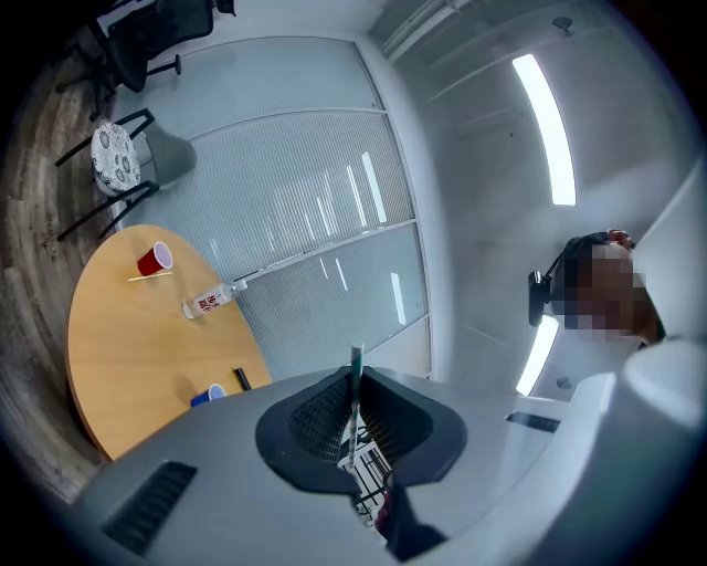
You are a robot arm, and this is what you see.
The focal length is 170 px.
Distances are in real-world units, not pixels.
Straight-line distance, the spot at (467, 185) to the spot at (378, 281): 173cm.
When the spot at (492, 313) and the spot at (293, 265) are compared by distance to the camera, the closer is the spot at (293, 265).
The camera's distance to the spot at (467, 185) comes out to 168cm.
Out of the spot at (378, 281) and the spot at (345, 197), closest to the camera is the spot at (345, 197).
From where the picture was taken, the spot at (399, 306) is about 168cm away.
